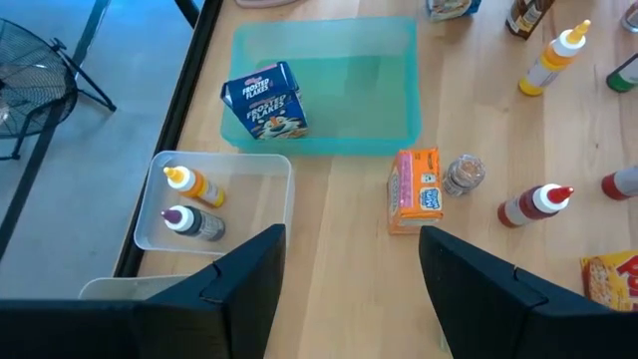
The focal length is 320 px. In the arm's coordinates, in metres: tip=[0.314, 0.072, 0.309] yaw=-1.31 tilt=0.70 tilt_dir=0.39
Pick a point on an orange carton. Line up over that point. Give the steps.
Orange carton: pixel (415, 210)
Going straight down, the gripper lands at: (357, 282)
Error right in the picture: about 0.057 m
Error up in the picture: about 0.058 m
Picture right, in the arm's axes = (cos(yaw), sin(yaw)) = (cos(-1.31), sin(-1.31)) = (0.258, -0.966)
Picture up, in the arm's axes = (-sin(yaw), cos(yaw)) = (0.966, 0.258)
Move = error right * picture right + error up * picture up = 0.057 * (0.258, -0.966) + 0.058 * (0.966, 0.258) = (0.071, -0.040) m
Target = tip + move = (0.314, 0.072) + (0.071, -0.040) = (0.385, 0.032) m
Length of the move = sqrt(0.071^2 + (-0.040)^2) = 0.081 m
Lined up to begin with (within 0.02 m)? 0.081 >= 0.02, so no
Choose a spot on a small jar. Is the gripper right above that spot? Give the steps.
Small jar: pixel (464, 176)
Going straight down, the gripper lands at: (357, 282)
Error right in the picture: about 0.129 m
Error up in the picture: about 0.115 m
Picture right, in the arm's axes = (cos(yaw), sin(yaw)) = (cos(-1.31), sin(-1.31)) = (0.258, -0.966)
Picture up, in the arm's axes = (-sin(yaw), cos(yaw)) = (0.966, 0.258)
Move = error right * picture right + error up * picture up = 0.129 * (0.258, -0.966) + 0.115 * (0.966, 0.258) = (0.144, -0.095) m
Target = tip + move = (0.314, 0.072) + (0.144, -0.095) = (0.458, -0.023) m
Length of the move = sqrt(0.144^2 + (-0.095)^2) = 0.173 m
Lined up (within 0.02 m)? 0.173 >= 0.02, so no
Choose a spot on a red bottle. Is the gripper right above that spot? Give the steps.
Red bottle: pixel (543, 199)
Going straight down, the gripper lands at: (357, 282)
Error right in the picture: about 0.190 m
Error up in the picture: about 0.073 m
Picture right, in the arm's axes = (cos(yaw), sin(yaw)) = (cos(-1.31), sin(-1.31)) = (0.258, -0.966)
Picture up, in the arm's axes = (-sin(yaw), cos(yaw)) = (0.966, 0.258)
Move = error right * picture right + error up * picture up = 0.190 * (0.258, -0.966) + 0.073 * (0.966, 0.258) = (0.120, -0.165) m
Target = tip + move = (0.314, 0.072) + (0.120, -0.165) = (0.434, -0.093) m
Length of the move = sqrt(0.120^2 + (-0.165)^2) = 0.204 m
Lined up (within 0.02 m)? 0.204 >= 0.02, so no
